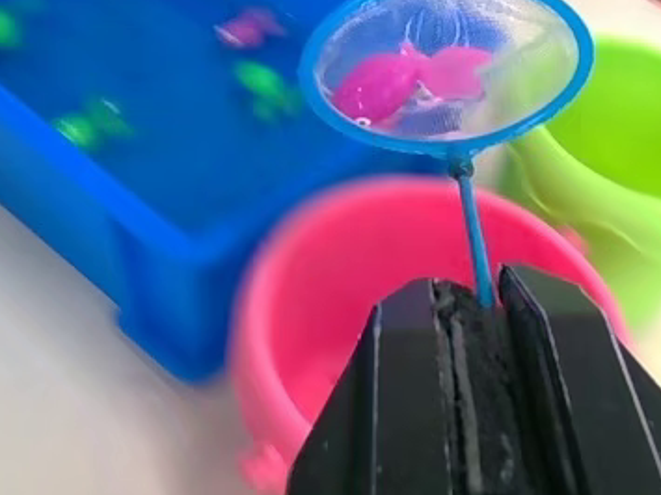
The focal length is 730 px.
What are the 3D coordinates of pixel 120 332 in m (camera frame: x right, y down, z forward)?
(-0.079, 0.032, 0.292)

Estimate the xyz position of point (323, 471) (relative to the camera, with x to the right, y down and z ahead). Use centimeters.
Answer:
(-0.1, 1.9, 6.2)

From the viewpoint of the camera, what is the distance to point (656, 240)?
0.25m

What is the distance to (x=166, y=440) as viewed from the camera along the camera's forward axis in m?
0.27

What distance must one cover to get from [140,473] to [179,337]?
0.05 metres

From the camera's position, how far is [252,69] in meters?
0.38

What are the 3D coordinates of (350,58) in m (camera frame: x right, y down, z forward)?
(0.006, -0.049, 0.192)

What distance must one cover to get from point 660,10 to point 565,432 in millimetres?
545

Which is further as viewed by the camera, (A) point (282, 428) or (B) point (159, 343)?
(B) point (159, 343)

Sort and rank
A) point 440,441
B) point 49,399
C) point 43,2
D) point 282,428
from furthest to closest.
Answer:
point 43,2 → point 49,399 → point 282,428 → point 440,441

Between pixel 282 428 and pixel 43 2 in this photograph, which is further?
pixel 43 2

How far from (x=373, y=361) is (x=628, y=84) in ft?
0.94

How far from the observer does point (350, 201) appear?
0.24 meters

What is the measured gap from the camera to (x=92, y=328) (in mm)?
292

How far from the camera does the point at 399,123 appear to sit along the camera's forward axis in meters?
0.17

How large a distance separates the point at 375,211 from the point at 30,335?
141 millimetres

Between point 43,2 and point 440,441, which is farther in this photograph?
point 43,2

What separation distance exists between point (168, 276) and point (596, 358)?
19.3 centimetres

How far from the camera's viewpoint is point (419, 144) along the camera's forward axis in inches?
6.80

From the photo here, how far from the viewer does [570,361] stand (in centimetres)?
6.5

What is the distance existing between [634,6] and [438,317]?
1.721 ft

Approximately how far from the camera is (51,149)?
256mm

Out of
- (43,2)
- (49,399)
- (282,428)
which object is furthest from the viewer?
(43,2)
